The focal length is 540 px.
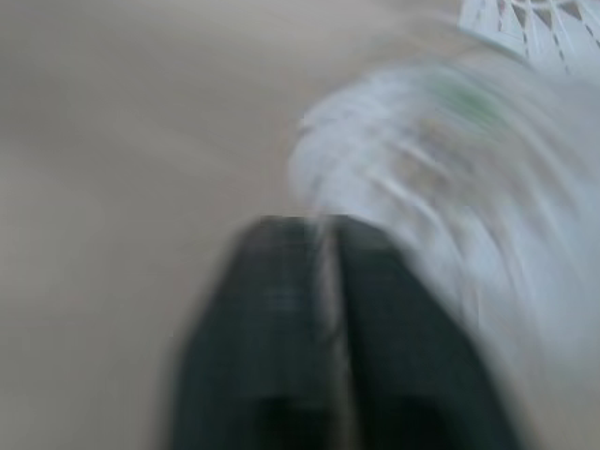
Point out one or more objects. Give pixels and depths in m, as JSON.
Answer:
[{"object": "feathers", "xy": [465, 171], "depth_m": 0.120}]

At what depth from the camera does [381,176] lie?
116mm

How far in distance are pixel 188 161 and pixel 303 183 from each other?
26mm

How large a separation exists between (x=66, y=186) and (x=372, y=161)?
0.217 feet

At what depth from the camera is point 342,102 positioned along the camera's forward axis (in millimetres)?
129

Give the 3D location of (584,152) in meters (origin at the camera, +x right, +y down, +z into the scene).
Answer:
(0.065, -0.017, 0.125)

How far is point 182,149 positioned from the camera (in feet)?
0.388

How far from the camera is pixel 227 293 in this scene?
71 millimetres

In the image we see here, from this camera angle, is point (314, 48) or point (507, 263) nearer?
point (507, 263)

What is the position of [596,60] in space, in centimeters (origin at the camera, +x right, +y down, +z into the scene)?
(8.2, -4.5, 14.9)

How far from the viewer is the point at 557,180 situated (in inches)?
4.68

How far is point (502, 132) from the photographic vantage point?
127 millimetres

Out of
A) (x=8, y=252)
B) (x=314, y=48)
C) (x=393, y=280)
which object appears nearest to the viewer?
(x=393, y=280)

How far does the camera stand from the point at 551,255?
108 mm

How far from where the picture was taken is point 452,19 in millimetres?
155

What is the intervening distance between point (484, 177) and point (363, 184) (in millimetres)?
27

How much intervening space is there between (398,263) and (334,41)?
86 millimetres

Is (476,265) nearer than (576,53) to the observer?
Yes
